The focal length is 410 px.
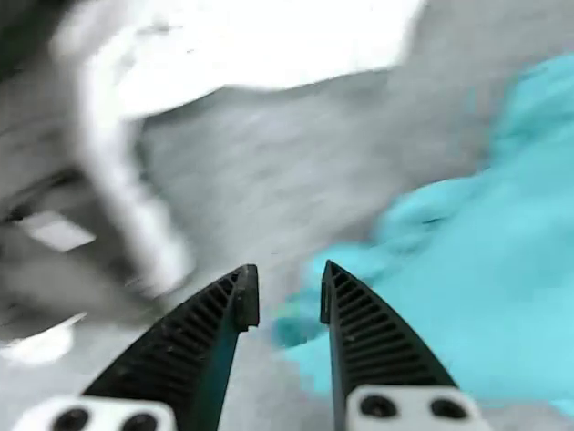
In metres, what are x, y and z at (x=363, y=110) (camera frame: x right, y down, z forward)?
(0.036, -0.050, 0.198)

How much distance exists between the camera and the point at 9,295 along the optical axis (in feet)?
0.538

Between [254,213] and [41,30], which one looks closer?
[41,30]

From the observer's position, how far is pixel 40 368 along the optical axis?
225mm

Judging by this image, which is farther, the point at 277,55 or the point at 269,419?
the point at 269,419

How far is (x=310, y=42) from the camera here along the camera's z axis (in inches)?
7.01

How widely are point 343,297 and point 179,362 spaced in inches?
1.85

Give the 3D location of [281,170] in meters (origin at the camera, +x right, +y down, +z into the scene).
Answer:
(-0.003, -0.022, 0.206)

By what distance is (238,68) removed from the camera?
180 millimetres

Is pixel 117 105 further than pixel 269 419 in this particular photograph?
No

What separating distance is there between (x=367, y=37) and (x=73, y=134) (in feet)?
0.433

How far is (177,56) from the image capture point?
0.178 meters

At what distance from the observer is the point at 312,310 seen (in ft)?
0.717

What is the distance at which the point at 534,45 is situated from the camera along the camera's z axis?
0.614ft

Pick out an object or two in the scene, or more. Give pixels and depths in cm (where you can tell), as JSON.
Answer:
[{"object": "teal shirt", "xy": [505, 252]}, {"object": "white shirt", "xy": [267, 41], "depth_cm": 17.7}]

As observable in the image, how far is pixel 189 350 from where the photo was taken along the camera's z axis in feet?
0.307

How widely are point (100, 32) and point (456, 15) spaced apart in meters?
0.152

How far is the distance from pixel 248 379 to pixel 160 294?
0.070 m
